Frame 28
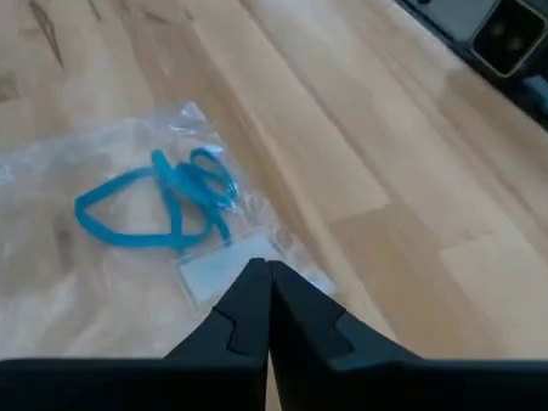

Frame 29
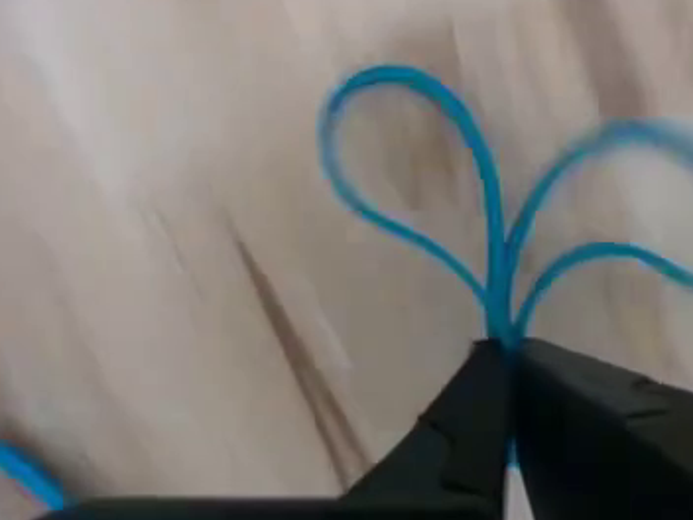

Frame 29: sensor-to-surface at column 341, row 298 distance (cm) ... 12.0
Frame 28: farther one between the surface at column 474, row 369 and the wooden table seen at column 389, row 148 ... wooden table seen at column 389, row 148
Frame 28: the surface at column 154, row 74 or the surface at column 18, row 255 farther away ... surface at column 154, row 74
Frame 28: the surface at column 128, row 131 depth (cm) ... 23.0
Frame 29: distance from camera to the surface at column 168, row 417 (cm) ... 12.6
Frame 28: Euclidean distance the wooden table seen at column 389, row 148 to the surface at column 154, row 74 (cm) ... 16.3
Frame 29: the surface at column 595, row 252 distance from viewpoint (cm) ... 11.4
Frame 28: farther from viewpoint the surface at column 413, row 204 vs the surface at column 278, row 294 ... surface at column 413, row 204
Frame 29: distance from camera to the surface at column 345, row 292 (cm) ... 12.0
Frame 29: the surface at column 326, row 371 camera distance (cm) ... 12.2
